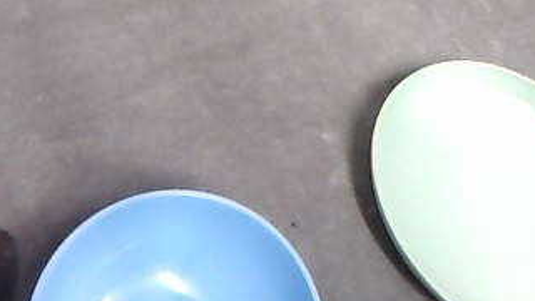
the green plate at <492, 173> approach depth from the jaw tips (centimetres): 36.1
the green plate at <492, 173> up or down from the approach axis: down
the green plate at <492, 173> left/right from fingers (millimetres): right by 131
